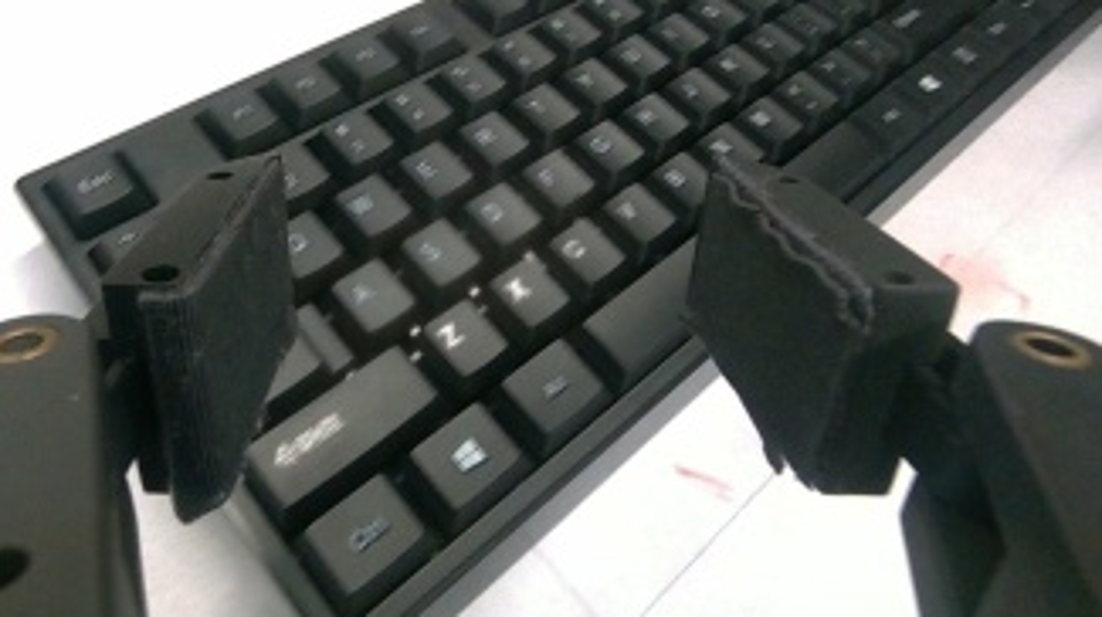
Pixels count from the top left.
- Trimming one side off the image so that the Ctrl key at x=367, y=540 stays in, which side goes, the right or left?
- Right.
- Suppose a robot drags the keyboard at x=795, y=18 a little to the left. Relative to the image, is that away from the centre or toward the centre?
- Toward the centre.
